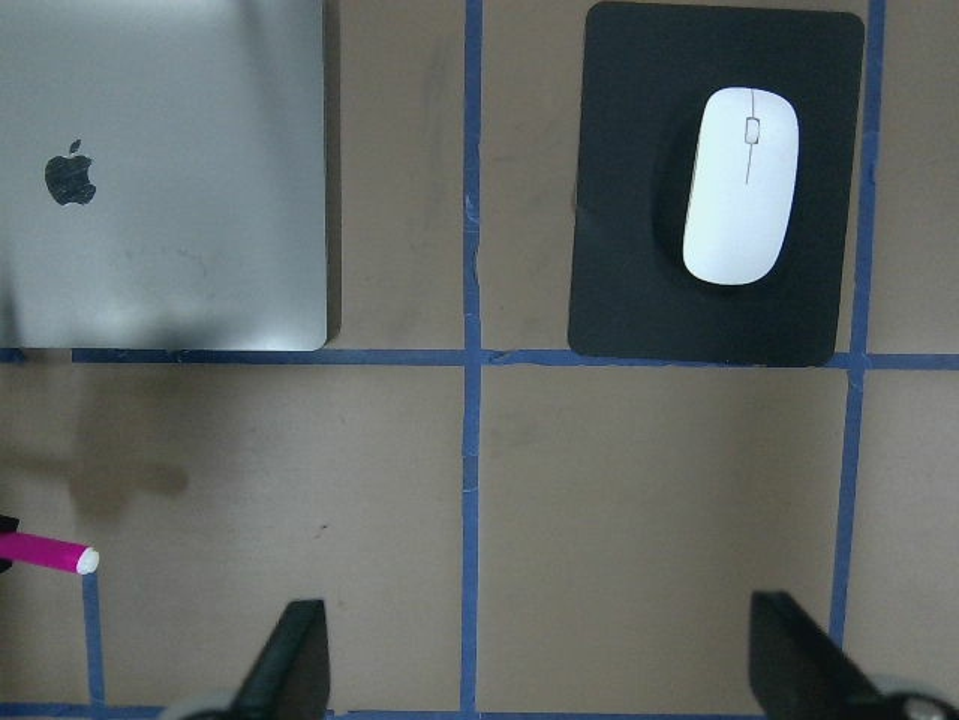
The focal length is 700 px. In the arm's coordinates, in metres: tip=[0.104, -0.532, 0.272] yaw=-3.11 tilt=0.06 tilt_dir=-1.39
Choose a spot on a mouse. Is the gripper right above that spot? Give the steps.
Mouse: at (746, 149)
Spot straight below the gripper: (507, 431)
Error right in the picture ~ 0.137 m
Error up in the picture ~ 0.163 m
Picture right, in the arm's axes = (cos(yaw), sin(yaw)) = (cos(-3.11), sin(-3.11)) = (-1.000, -0.032)
Picture up, in the arm's axes = (-sin(yaw), cos(yaw)) = (0.032, -1.000)
Move = error right * picture right + error up * picture up = 0.137 * (-1.000, -0.032) + 0.163 * (0.032, -1.000) = (-0.132, -0.167) m
Target = tip + move = (0.104, -0.532) + (-0.132, -0.167) = (-0.028, -0.699) m
Distance to move = sqrt((-0.132)**2 + (-0.167)**2) = 0.213 m
Lined up (within 0.02 m)? 0.213 >= 0.02, so no
